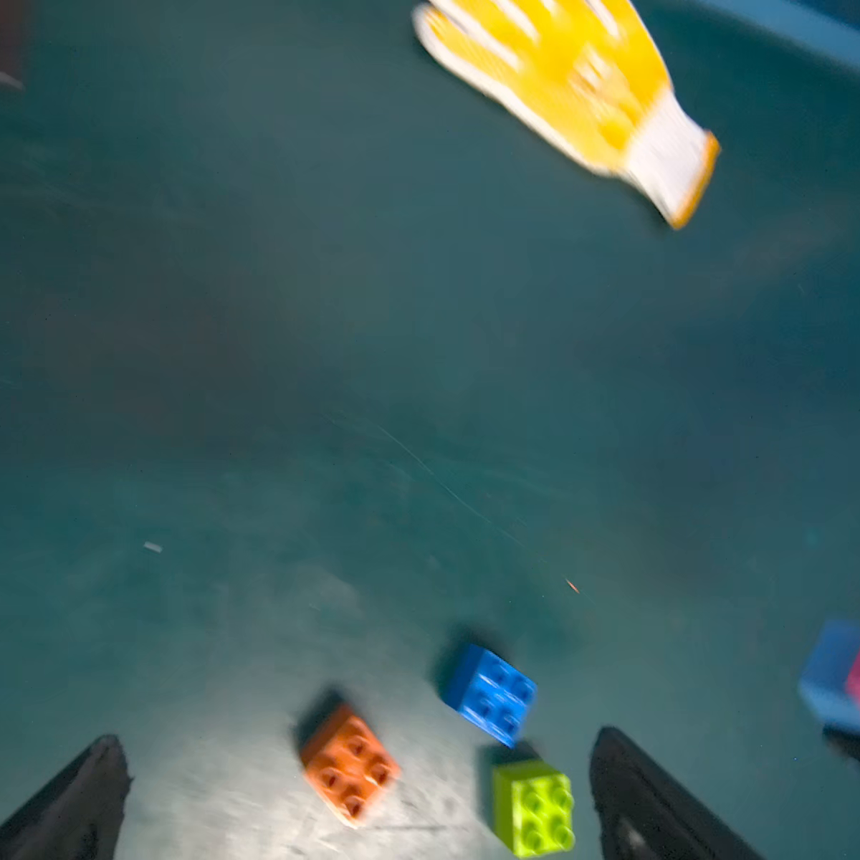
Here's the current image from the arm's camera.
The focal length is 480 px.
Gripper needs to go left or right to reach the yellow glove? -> right
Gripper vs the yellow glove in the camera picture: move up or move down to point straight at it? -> up
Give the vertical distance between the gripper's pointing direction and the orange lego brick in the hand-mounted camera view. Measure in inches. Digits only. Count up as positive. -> -4.6
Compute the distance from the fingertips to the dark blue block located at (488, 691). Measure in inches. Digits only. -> 6.3
